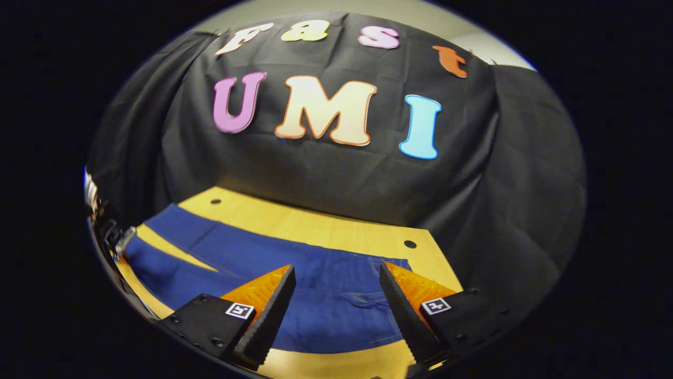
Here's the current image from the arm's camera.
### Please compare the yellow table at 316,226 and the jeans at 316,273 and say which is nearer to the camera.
the jeans

